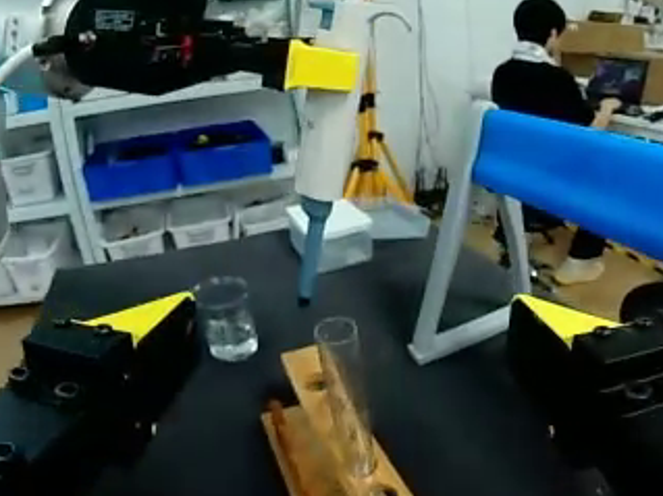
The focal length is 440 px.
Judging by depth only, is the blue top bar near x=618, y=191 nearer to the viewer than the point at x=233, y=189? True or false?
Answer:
True
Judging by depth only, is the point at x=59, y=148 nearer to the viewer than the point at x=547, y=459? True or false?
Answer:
False
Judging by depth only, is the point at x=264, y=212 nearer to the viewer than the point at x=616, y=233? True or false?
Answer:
False
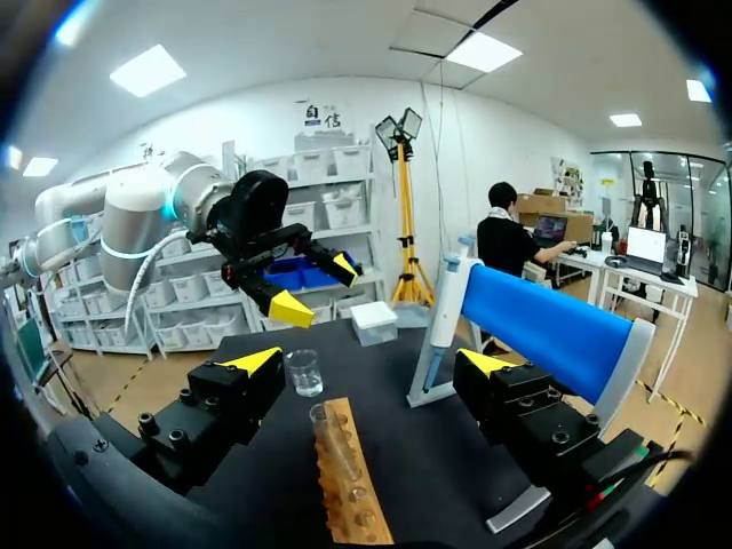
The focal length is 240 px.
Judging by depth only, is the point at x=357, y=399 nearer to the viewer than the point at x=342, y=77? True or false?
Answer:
True
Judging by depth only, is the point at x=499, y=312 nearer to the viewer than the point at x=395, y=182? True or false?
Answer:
True
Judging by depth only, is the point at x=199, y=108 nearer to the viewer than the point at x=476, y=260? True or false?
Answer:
False
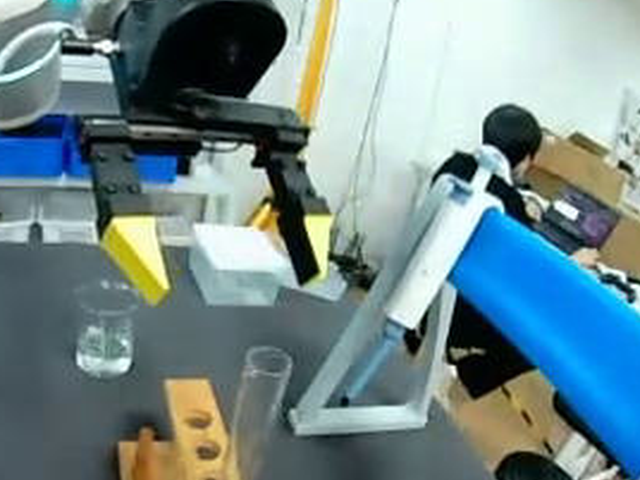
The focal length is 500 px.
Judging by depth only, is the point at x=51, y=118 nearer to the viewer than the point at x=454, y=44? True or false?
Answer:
True
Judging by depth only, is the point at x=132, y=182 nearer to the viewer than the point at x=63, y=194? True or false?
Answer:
True
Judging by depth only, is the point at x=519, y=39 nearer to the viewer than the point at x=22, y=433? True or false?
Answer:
False
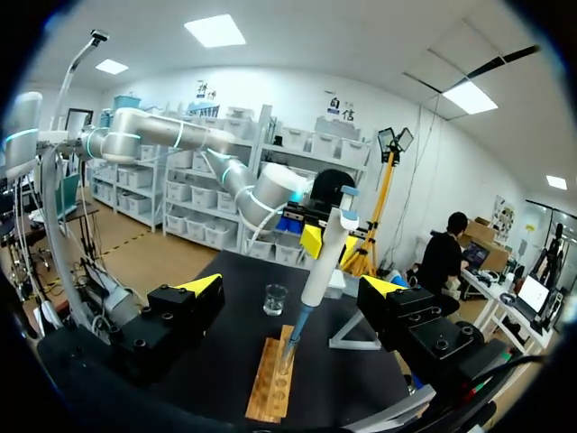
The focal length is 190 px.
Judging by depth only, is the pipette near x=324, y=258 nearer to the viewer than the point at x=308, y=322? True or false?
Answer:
True
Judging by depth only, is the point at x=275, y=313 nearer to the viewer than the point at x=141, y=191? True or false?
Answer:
True
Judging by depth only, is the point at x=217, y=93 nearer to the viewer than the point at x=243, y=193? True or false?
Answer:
False
